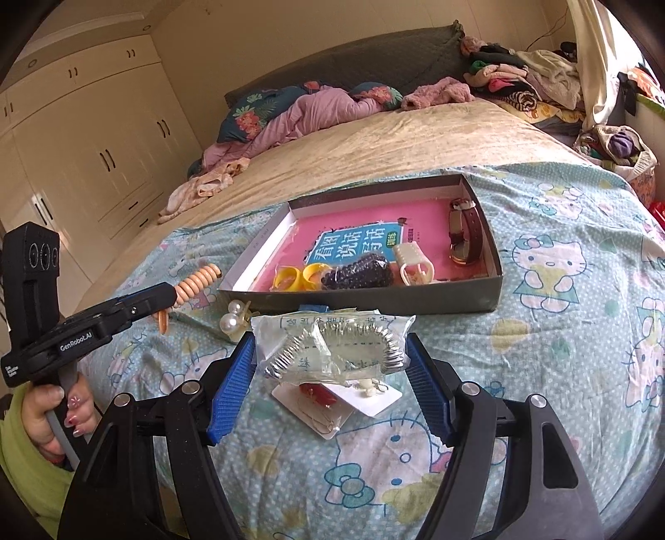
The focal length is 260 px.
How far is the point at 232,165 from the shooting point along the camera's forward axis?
1.14 m

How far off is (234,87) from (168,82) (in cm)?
92.6

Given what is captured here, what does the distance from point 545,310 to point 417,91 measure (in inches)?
58.82

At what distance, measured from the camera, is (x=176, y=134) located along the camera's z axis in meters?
2.12

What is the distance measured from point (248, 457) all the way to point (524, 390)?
0.726 feet

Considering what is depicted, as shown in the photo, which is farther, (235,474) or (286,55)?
(286,55)

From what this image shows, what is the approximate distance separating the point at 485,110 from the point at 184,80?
113.45 inches

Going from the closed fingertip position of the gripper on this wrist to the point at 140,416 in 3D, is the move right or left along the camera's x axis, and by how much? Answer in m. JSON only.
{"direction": "left", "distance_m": 0.064}

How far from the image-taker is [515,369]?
5.71 inches

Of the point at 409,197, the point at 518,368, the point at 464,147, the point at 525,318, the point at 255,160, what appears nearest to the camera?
the point at 518,368

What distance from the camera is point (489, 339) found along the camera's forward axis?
17.2cm

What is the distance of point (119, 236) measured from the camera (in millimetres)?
1653

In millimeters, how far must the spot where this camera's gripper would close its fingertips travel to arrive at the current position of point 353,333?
32

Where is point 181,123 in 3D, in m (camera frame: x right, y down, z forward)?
(-1.676, -1.689, 2.152)

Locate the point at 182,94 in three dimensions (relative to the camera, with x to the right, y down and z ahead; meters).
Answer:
(-1.657, -2.001, 1.974)

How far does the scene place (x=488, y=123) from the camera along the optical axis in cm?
62.9

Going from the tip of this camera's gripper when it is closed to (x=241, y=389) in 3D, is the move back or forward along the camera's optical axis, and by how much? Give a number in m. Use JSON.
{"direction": "back", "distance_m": 0.040}

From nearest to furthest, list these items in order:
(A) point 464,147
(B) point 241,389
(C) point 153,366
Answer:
1. (B) point 241,389
2. (C) point 153,366
3. (A) point 464,147

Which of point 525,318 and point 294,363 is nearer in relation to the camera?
point 294,363

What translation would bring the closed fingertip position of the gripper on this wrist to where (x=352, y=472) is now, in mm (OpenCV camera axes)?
(14, 103, 9)

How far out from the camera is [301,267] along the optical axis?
0.33 meters

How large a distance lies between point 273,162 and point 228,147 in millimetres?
574

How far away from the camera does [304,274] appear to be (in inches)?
11.36

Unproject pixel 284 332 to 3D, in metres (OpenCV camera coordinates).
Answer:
(-0.019, 0.025, 0.104)

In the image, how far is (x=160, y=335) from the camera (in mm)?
317

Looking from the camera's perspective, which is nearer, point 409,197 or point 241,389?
point 241,389

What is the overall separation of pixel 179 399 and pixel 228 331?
0.20 metres
